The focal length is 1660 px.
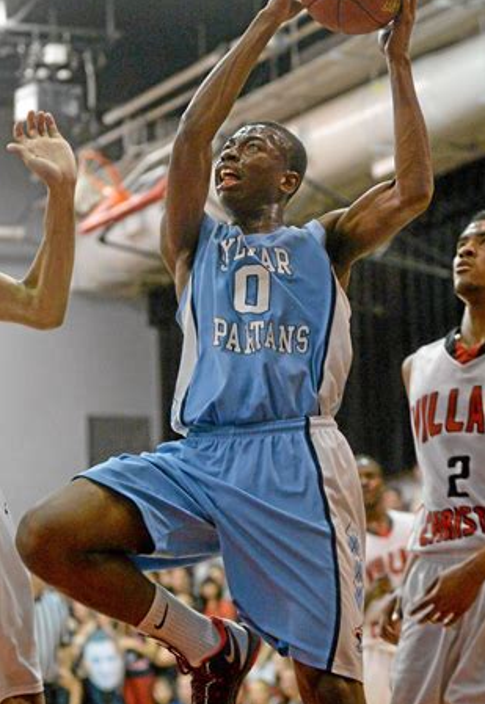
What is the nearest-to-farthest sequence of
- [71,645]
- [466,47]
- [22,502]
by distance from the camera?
[466,47] < [71,645] < [22,502]

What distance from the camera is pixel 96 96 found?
18704 millimetres

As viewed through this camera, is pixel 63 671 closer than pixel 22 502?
Yes

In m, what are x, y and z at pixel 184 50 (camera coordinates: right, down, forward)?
(-0.62, -3.21, 17.54)

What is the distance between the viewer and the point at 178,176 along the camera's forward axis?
4.89m

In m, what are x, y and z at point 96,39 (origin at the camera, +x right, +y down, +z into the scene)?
(-1.49, -3.19, 16.81)

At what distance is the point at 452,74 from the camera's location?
13513mm

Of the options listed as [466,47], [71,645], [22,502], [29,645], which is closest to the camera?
[29,645]

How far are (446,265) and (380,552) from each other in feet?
27.4

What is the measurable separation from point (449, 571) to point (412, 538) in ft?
1.85

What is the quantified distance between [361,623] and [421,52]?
1044 cm

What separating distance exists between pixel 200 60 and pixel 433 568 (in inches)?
495

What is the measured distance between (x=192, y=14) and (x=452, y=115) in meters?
3.95

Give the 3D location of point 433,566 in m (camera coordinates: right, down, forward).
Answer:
(0.61, 0.68, 5.32)

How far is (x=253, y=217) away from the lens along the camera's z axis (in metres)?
4.99

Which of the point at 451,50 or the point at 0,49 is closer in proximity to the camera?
the point at 451,50

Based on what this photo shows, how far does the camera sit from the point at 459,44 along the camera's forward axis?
13647 mm

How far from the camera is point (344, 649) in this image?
14.7 feet

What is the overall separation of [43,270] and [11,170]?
600 inches

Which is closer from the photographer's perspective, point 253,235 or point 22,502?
point 253,235

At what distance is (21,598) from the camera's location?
15.5 ft

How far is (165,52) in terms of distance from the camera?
17.7m

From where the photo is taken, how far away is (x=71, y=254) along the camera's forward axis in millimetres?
5327
